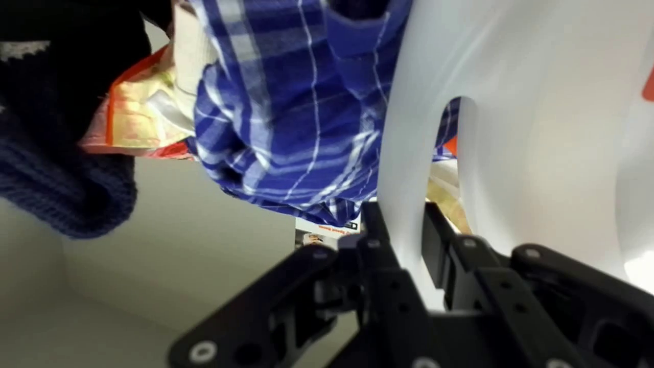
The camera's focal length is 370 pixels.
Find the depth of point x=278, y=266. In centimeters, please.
Its depth is about 11.3 centimeters.
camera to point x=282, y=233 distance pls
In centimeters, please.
Roughly 101.1 centimeters.
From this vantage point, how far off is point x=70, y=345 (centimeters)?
Roughly 123.4 centimeters.
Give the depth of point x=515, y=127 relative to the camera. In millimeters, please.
The camera is 174 millimeters from point x=515, y=127.
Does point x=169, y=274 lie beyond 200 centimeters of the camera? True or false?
False
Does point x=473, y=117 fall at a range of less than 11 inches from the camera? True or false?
True
